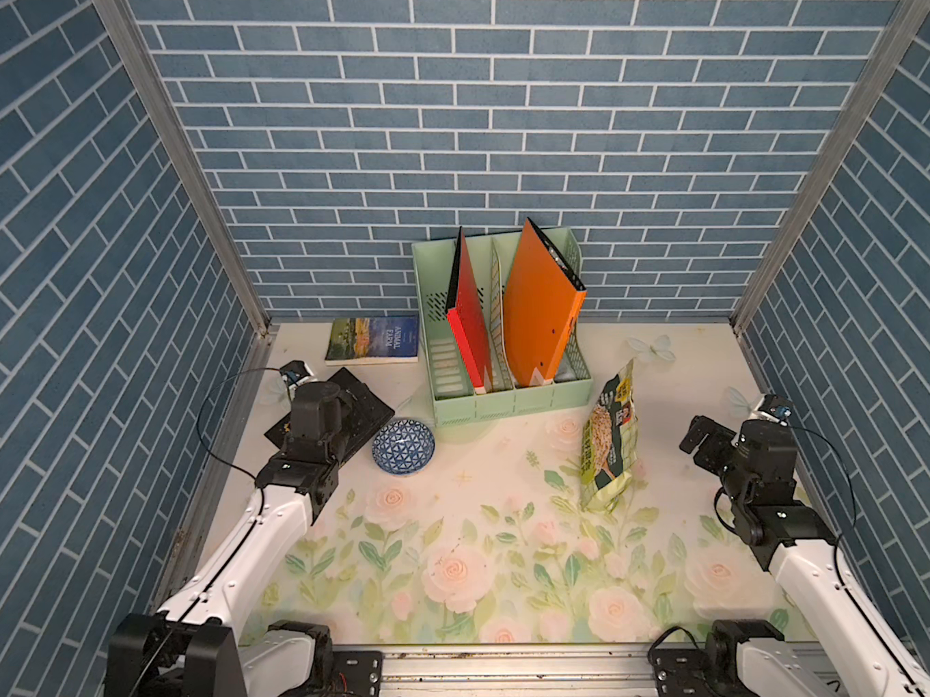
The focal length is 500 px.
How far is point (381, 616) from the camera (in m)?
0.811
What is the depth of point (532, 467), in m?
0.986
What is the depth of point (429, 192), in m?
1.006
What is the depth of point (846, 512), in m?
0.926
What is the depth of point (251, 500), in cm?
55.8
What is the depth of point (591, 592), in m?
0.837
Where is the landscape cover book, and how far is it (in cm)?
(352, 340), 118.0 cm
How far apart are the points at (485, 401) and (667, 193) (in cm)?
55.2
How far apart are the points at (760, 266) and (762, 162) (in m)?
0.264
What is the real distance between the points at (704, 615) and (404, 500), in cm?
54.2
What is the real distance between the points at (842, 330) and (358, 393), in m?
0.879
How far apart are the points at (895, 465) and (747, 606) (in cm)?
32.7
